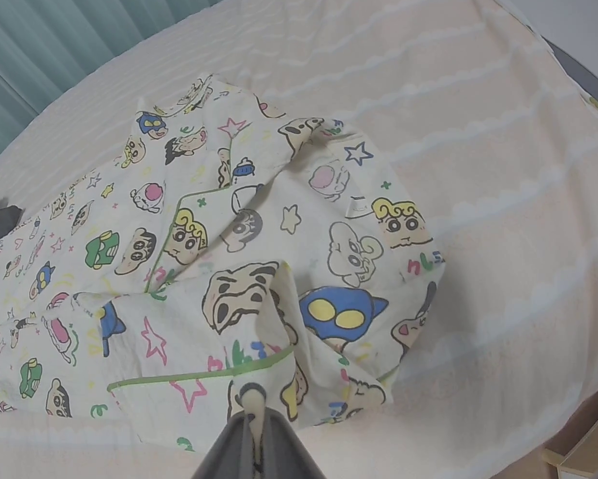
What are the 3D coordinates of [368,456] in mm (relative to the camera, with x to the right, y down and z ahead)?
(46, 121, 112)

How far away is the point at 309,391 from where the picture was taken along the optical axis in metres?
0.104

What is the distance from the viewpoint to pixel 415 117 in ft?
0.786

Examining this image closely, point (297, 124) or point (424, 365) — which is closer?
point (424, 365)

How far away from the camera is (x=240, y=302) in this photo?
0.105 meters

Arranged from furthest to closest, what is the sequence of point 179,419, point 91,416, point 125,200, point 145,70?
point 145,70 → point 125,200 → point 91,416 → point 179,419

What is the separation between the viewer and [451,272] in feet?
0.523

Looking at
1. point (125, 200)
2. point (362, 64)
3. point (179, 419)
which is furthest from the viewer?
point (362, 64)

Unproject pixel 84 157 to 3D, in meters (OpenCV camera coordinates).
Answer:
(-0.363, -0.161, 0.335)

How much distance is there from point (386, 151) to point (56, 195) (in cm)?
48.0

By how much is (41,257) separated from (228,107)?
0.313m

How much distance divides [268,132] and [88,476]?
0.337m

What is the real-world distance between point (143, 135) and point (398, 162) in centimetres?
29.1

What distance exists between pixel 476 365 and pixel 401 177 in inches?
5.80

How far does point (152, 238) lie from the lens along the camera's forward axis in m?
0.210

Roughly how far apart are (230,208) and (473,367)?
203mm

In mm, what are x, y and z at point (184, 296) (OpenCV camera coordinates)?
(-60, 29, 120)

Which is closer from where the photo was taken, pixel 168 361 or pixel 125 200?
pixel 168 361

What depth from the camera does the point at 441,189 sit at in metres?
0.193

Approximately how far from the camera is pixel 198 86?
331 mm

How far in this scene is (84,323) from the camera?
0.514ft

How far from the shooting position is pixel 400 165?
0.212 meters

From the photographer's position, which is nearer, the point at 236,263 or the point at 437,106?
the point at 236,263
